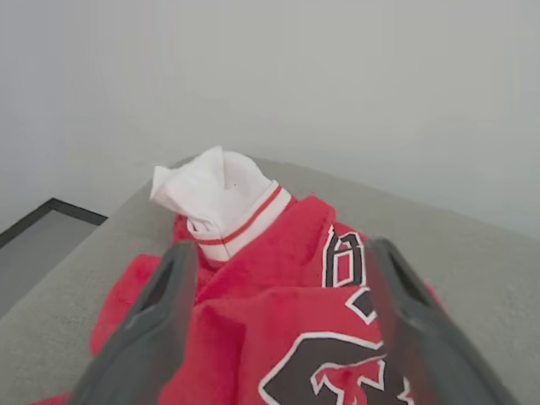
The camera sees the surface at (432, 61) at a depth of 52.6 cm.
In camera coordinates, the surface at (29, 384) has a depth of 25.1 cm.
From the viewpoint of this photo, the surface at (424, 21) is 50.7 cm away.
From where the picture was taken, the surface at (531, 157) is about 55.1 cm away.
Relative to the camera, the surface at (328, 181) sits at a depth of 48.5 cm.
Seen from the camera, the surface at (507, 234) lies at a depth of 44.9 cm.
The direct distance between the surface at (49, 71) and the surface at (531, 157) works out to 76.5 cm.
